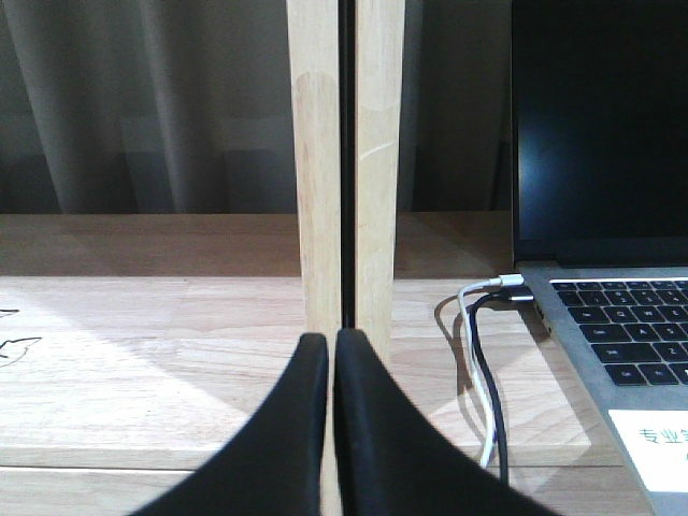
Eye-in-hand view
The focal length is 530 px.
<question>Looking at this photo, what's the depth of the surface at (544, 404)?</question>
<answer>321 millimetres</answer>
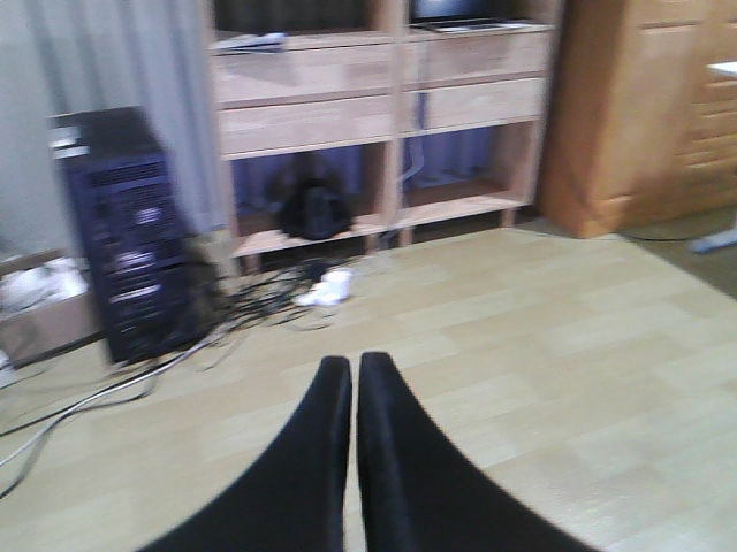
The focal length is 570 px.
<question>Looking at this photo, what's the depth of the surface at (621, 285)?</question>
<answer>1908 millimetres</answer>
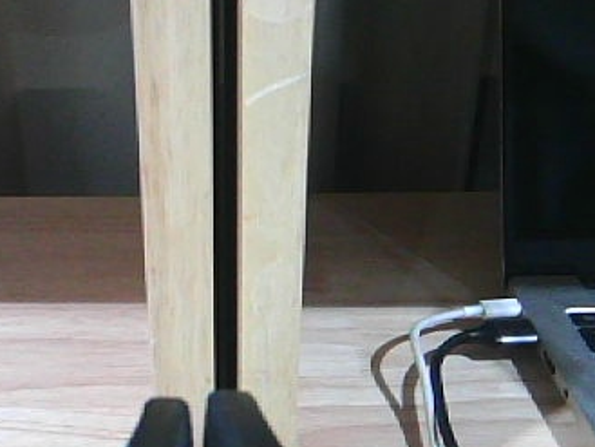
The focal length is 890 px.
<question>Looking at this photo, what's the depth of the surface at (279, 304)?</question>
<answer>247 millimetres</answer>
